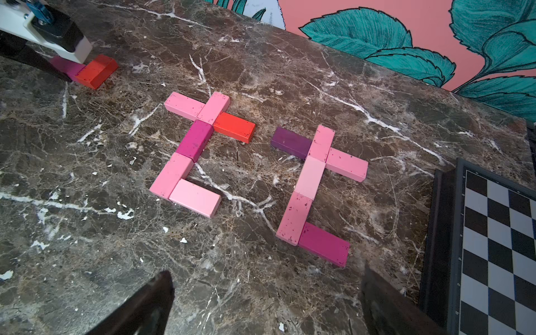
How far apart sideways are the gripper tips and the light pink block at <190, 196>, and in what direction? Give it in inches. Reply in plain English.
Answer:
Relative to the jaws, the side-to-side position of the light pink block at <190, 196> is 4.0 inches left.
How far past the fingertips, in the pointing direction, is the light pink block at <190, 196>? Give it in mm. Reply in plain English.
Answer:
The approach-axis offset between the TCP and the light pink block at <190, 196> is 145 millimetres.
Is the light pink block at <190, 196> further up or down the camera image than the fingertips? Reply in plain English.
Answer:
In the camera image, the light pink block at <190, 196> appears further up.
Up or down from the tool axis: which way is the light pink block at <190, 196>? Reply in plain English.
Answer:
In the end effector's frame, pointing straight at the light pink block at <190, 196> requires the gripper to move down.
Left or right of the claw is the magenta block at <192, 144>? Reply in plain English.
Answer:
To grasp the magenta block at <192, 144>, the jaws have to slide left.
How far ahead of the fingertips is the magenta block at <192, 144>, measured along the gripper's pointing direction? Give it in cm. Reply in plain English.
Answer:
The approach depth from the fingertips to the magenta block at <192, 144> is about 20.1 centimetres.
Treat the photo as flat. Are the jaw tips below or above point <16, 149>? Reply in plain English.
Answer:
The jaw tips appear below point <16, 149> in the photo.
